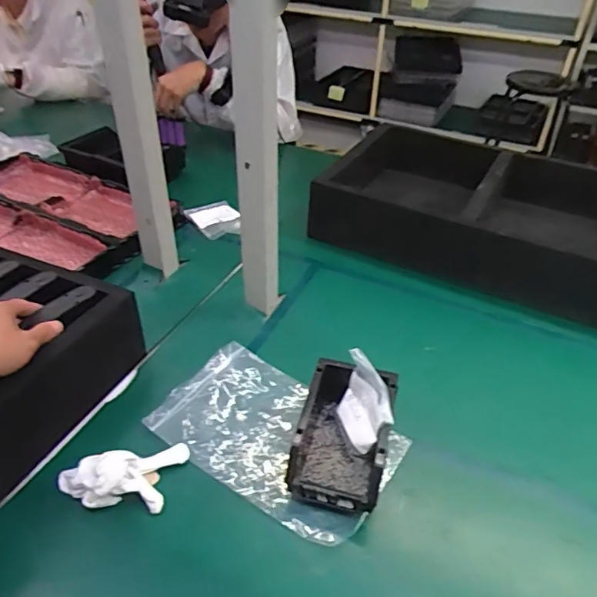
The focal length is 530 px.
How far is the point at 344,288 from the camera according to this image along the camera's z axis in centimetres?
90.9

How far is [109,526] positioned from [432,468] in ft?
1.24

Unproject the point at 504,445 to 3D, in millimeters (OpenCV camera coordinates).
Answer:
(263, 187, 676)

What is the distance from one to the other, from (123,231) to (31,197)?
33.2cm

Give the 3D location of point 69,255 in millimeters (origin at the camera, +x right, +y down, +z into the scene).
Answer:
(-438, -83, 1013)

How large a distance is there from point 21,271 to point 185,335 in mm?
243

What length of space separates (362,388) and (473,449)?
0.17 m

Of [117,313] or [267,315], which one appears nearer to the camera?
[117,313]

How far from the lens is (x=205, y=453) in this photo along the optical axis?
63.7cm

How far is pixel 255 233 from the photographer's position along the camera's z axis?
0.78m

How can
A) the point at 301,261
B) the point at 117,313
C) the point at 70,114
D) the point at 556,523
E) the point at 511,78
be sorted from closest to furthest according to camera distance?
the point at 556,523, the point at 117,313, the point at 301,261, the point at 70,114, the point at 511,78

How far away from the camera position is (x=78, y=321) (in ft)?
2.12

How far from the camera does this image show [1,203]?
1.11m

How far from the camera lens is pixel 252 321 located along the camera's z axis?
0.84m

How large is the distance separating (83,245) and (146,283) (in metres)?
0.19

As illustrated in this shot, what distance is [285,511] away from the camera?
58.2cm

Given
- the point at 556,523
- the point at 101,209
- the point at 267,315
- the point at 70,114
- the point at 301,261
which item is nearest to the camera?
the point at 556,523

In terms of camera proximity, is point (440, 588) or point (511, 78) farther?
point (511, 78)

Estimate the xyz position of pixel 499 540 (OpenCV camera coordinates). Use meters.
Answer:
(0.219, 0.264, 0.577)

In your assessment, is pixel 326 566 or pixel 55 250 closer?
pixel 326 566

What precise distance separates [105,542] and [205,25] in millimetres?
1204

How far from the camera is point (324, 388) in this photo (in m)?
0.70

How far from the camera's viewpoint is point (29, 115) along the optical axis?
1788 mm
